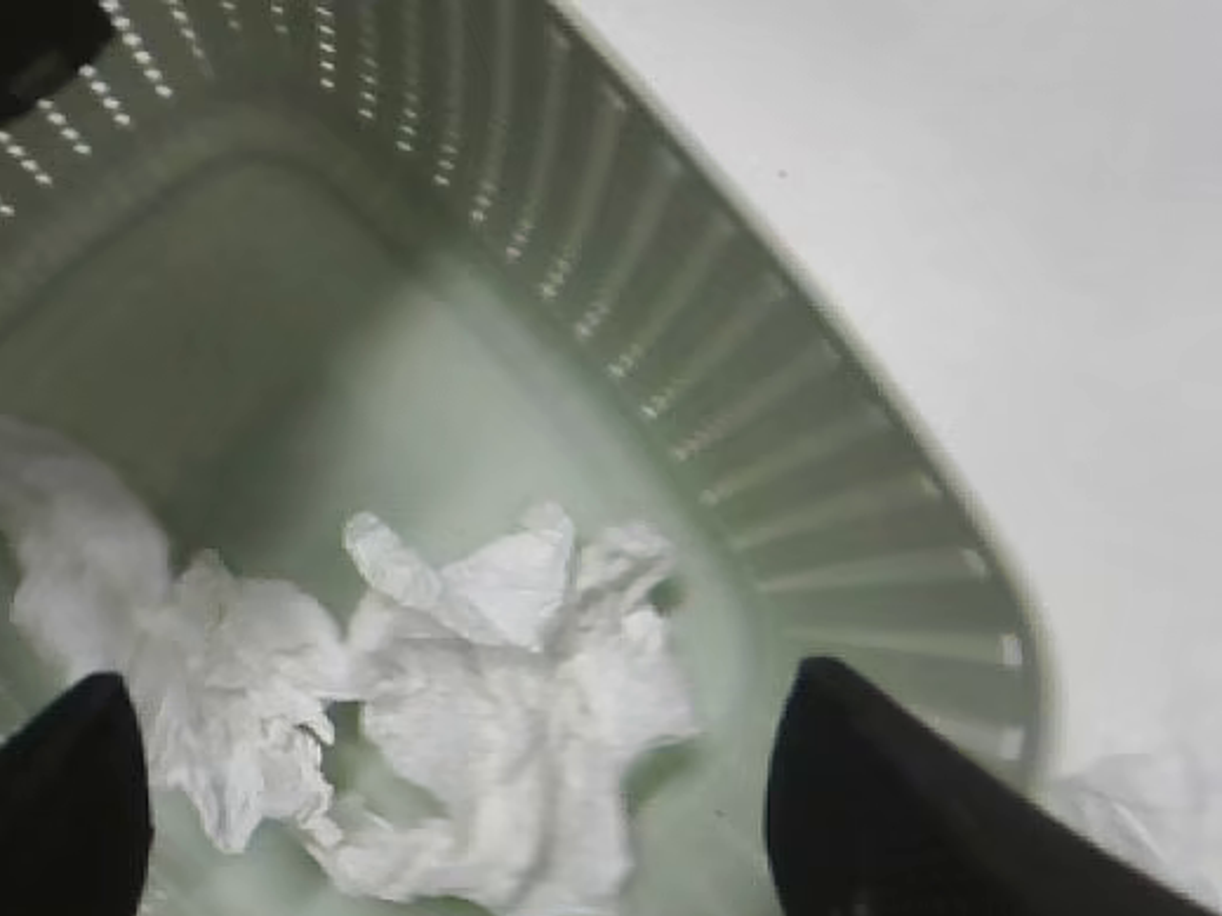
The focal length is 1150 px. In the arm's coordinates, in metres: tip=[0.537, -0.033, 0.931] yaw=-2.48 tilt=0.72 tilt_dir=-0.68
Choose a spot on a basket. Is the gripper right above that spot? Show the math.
Basket: at (822, 495)
Going straight down, the gripper lands at: (579, 803)
Offset right in the image ~ 0.056 m
Offset up in the image ~ 0.064 m
Image right, in the arm's axes = (cos(yaw), sin(yaw)) = (cos(-2.48), sin(-2.48)) = (-0.789, -0.614)
Image up, in the arm's axes = (-sin(yaw), cos(yaw)) = (0.614, -0.789)
Move = offset right * image right + offset up * image up = 0.056 * (-0.789, -0.614) + 0.064 * (0.614, -0.789) = (-0.005, -0.085) m
New position = tip + move = (0.537, -0.033) + (-0.005, -0.085) = (0.532, -0.118) m
Length of the move = sqrt((-0.005)**2 + (-0.085)**2) = 0.085 m
Lined up (within 0.02 m)? 0.085 >= 0.02, so no
